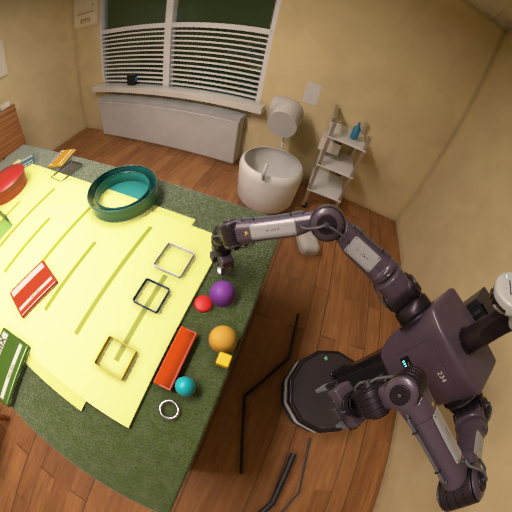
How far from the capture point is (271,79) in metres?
2.003

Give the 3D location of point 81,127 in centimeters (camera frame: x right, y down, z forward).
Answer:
(-288.5, -212.5, 294.3)

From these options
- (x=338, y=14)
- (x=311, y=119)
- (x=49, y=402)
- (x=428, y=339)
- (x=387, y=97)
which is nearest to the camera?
(x=428, y=339)

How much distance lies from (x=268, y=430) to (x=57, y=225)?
1.677 m

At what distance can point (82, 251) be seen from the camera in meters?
0.902

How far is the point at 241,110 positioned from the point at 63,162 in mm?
1879

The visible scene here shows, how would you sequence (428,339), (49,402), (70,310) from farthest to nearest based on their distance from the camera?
(70,310), (49,402), (428,339)

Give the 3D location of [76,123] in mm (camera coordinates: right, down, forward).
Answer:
(-2891, -2134, 2798)

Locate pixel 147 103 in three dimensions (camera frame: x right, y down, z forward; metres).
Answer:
(-1.293, -1.817, 2.334)

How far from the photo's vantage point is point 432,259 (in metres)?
1.752

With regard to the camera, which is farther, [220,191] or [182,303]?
[220,191]

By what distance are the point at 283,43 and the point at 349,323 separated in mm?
2572

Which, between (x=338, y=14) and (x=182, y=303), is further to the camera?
(x=338, y=14)

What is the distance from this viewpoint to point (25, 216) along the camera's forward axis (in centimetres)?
94.1

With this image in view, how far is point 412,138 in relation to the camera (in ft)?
6.360

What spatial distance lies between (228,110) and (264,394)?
8.847 ft

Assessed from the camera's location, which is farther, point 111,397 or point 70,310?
point 70,310

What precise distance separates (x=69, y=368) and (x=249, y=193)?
6.373 ft

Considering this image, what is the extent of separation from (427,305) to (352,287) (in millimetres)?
1549

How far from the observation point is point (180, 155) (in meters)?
2.780

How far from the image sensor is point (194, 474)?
101.3cm

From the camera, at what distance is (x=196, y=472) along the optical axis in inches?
40.31

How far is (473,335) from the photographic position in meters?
0.403
